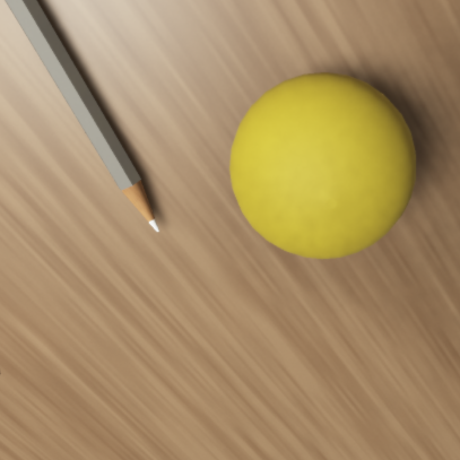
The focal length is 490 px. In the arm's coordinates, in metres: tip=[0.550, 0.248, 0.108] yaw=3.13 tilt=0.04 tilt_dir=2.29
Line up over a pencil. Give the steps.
Pencil: at (58, 61)
Spot straight below the gripper: (251, 200)
Gap right in the picture ≈ -0.074 m
Gap up in the picture ≈ 0.037 m
Picture right, in the arm's axes = (cos(yaw), sin(yaw)) = (cos(3.13), sin(3.13)) = (-1.000, 0.012)
Picture up, in the arm's axes = (-sin(yaw), cos(yaw)) = (-0.012, -1.000)
Move = gap right * picture right + gap up * picture up = -0.074 * (-1.000, 0.012) + 0.037 * (-0.012, -1.000) = (0.074, -0.038) m
Target = tip + move = (0.550, 0.248) + (0.074, -0.038) = (0.624, 0.210) m
Length of the move = sqrt(0.074^2 + (-0.038)^2) = 0.083 m
Lined up to begin with (within 0.02 m)? 0.083 >= 0.02, so no
